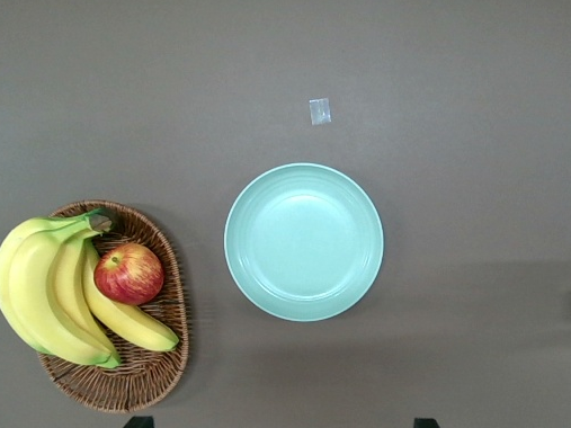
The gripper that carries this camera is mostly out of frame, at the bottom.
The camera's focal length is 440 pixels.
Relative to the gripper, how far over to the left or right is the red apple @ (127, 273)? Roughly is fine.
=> The lateral offset of the red apple @ (127, 273) from the gripper fingertips is 21 cm left.
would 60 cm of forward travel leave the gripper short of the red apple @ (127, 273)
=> nope
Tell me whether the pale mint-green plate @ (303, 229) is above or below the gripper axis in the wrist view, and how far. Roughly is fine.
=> Measured in the wrist cam image, the pale mint-green plate's vertical distance from the end effector's aim line is 7 cm up.
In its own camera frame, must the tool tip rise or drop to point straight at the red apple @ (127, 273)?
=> To point right at the red apple @ (127, 273), the image-frame shift for the gripper is up.
